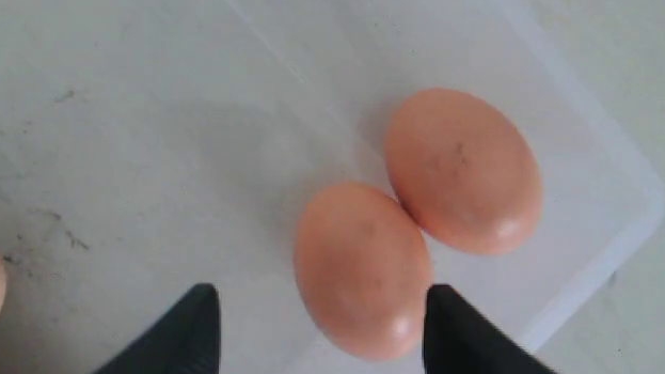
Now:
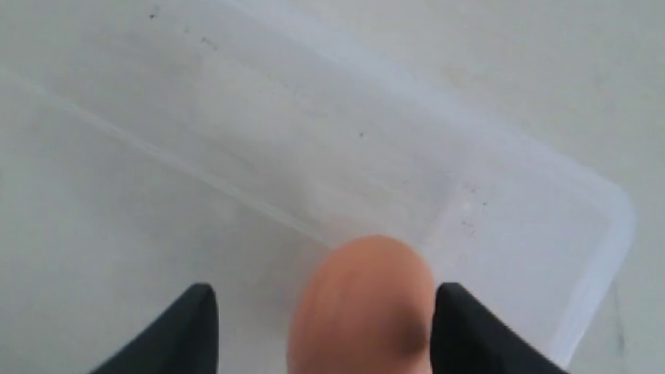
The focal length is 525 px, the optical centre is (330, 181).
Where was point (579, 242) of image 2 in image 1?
[601, 186]
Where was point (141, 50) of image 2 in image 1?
out of view
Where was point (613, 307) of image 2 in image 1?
[612, 247]
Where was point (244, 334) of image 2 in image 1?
[313, 188]
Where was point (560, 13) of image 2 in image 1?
out of view
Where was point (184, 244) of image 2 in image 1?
[282, 95]
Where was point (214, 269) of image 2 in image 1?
[302, 125]
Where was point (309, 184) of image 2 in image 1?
[400, 74]
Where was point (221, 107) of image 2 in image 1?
out of view
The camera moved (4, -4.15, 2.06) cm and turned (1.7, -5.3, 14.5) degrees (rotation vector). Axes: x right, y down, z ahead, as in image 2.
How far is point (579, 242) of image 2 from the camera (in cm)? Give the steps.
Same point in image 1: (601, 186)
Lens distortion: small
Corrected for the turn = (601, 186) rotated by (-1.7, 5.3, -14.5) degrees = (659, 124)
Parallax in y = 124 - 242 = -118 px
Pixels from centre = 124 - 181 = -57 px
Depth = (focal length * move down - pixels from centre * move ahead) / parallax = (525 * (-4.15) - (-57) * 2.06) / (-118) = (-2178.75 - (-117.42)) / (-118) = -2061.33 / (-118) = 17.5 cm
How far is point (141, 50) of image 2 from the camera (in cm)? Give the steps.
Same point in image 1: out of view, so can't triangulate
Depth by eye ≈ 16.5 cm
